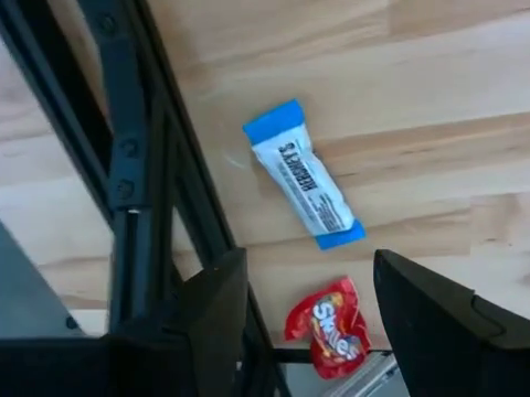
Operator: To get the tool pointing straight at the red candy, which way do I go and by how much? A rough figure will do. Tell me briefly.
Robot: Just 26 mm right and 118 mm down.
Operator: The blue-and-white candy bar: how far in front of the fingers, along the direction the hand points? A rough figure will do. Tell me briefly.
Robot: 96 mm along the approach axis.
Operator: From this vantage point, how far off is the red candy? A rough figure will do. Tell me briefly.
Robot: It's about 258 mm away.
